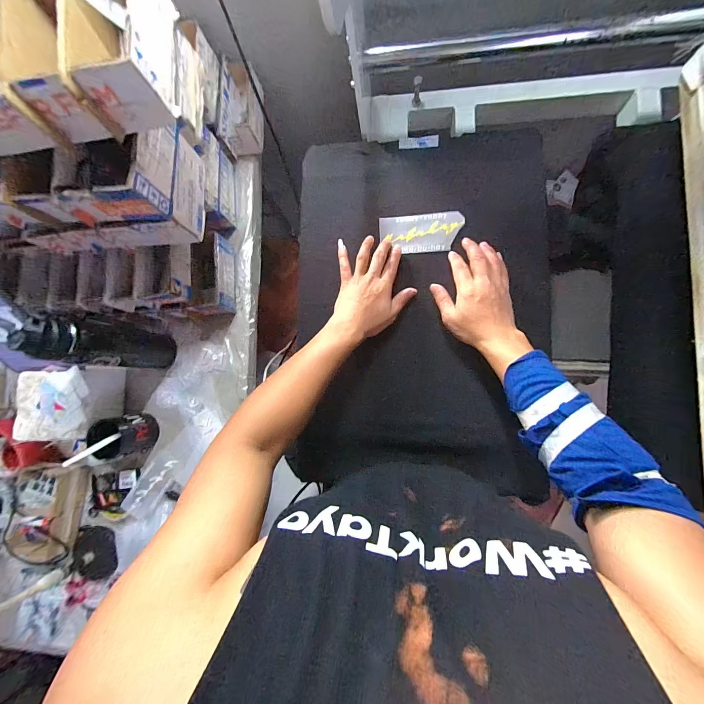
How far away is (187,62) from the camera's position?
0.52m

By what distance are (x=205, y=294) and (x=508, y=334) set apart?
0.62 m

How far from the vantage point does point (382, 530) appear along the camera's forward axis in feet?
0.82

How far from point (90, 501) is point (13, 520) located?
0.416ft

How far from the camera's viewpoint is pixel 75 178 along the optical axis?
411 millimetres

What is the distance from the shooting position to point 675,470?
0.45 m

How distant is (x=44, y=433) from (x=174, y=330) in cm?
32.2

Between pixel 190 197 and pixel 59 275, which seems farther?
pixel 59 275

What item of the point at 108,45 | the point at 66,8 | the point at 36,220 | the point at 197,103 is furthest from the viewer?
the point at 197,103

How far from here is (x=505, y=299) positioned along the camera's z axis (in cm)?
44.5

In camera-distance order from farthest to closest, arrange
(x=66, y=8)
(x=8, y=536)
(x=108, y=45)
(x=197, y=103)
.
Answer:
(x=8, y=536) > (x=197, y=103) > (x=108, y=45) > (x=66, y=8)

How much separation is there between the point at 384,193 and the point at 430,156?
0.362 feet

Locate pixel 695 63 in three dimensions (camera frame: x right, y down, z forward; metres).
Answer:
(0.447, -0.376, 0.401)

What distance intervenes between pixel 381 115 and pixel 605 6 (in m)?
0.42

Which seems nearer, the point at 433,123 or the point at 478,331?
the point at 478,331

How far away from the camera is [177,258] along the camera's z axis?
0.60 metres

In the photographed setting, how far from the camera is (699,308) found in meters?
0.40

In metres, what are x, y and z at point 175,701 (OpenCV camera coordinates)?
(-0.088, 0.175, 0.154)

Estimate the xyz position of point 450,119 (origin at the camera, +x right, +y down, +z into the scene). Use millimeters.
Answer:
(216, -510, 675)

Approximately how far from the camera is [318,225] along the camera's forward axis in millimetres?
559

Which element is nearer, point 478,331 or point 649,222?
point 478,331

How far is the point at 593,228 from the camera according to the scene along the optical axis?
56.7cm

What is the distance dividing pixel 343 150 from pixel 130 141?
1.131 feet
